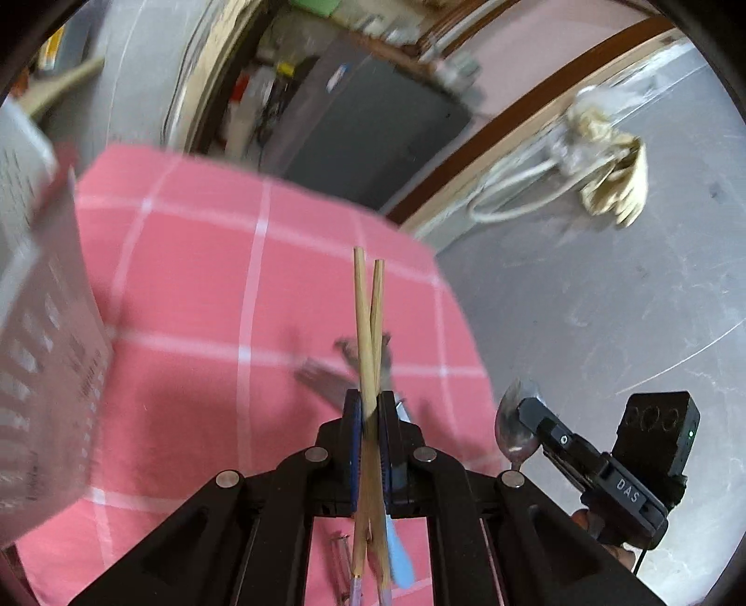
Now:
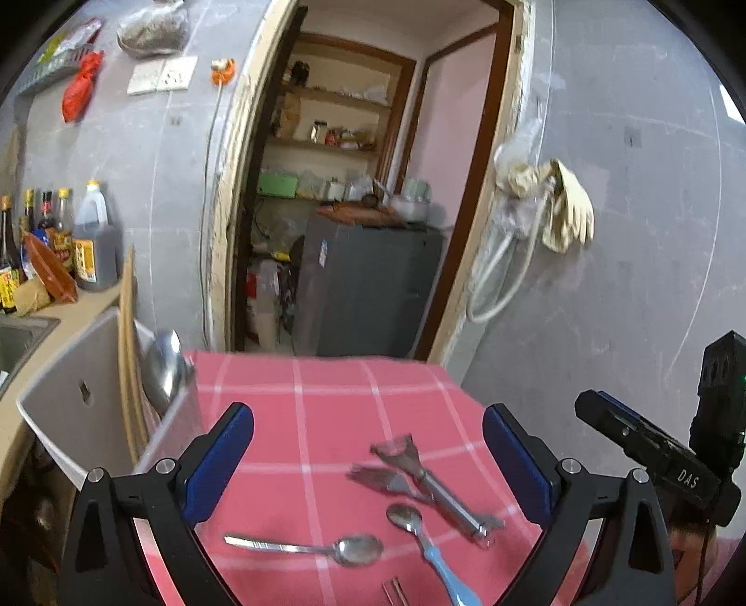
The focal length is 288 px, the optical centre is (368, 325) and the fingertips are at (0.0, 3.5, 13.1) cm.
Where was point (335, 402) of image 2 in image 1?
[307, 258]
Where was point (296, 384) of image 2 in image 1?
[260, 219]
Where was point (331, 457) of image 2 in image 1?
[282, 341]
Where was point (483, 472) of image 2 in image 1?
[448, 406]
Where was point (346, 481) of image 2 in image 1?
[294, 383]
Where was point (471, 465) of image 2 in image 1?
[438, 395]
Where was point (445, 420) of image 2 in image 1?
[428, 327]
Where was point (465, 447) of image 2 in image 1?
[439, 370]
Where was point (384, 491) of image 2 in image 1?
[338, 406]
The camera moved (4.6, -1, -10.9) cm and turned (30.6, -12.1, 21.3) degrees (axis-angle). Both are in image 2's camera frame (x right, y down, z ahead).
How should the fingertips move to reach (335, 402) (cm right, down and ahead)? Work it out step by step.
In image 1: (307, 258)
Lens distortion: small
Without the rotation = (307, 258) rotated by (-30.6, 12.1, -21.3) degrees = (377, 429)
Shift in x = 377 - 335 = 42 px
Pixels from centre = 377 - 368 = 9 px
Depth = (focal length * move right - pixels from centre * move ahead) / shift = (288 * 4.6 - 9 * (-10.9)) / 42 = (1324.8 - (-98.1)) / 42 = 1422.9 / 42 = 33.9 cm
Right of the camera ≈ -4.0 cm
Down from the camera ≈ 9.3 cm
Offset = (right, down, depth) - fingertips = (-4.0, 9.3, 33.9) - (0.0, 3.5, 13.1) = (-4.0, 5.8, 20.8) cm
Between the fingers? no
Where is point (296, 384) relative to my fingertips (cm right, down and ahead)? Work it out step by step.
In image 1: (260, 219)
Lens distortion: too large to triangulate
Estimated depth ≈ 35.3 cm
Right of the camera ≈ -9.2 cm
Down from the camera ≈ 7.6 cm
Offset = (right, down, depth) - fingertips = (-9.2, 7.6, 35.3) - (0.0, 3.5, 13.1) = (-9.2, 4.1, 22.2) cm
Between the fingers? no
